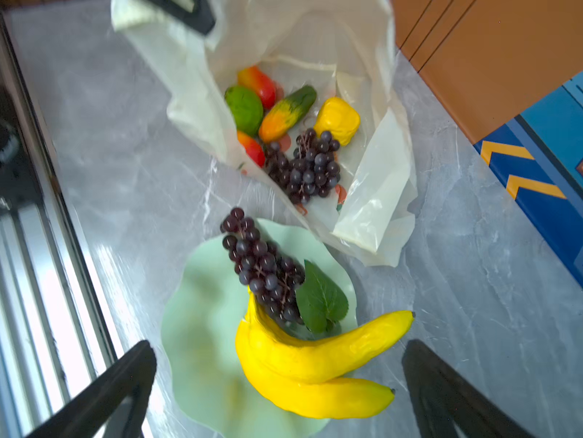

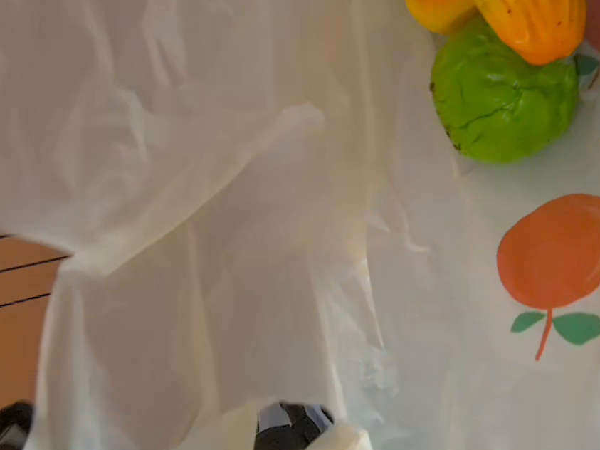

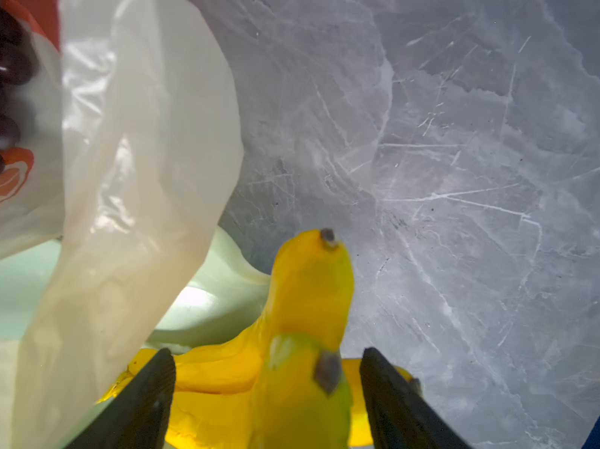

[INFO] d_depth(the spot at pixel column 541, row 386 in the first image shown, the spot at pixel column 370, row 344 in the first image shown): 16.9 centimeters.
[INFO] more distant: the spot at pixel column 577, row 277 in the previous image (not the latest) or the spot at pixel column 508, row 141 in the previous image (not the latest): The spot at pixel column 508, row 141 in the previous image (not the latest).
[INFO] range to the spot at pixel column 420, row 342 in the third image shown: 25.6 centimeters.
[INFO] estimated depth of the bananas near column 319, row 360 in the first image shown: 24.8 centimeters.
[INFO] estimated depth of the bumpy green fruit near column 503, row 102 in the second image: 22.0 centimeters.
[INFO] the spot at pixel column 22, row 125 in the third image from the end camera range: 34.8 centimeters.
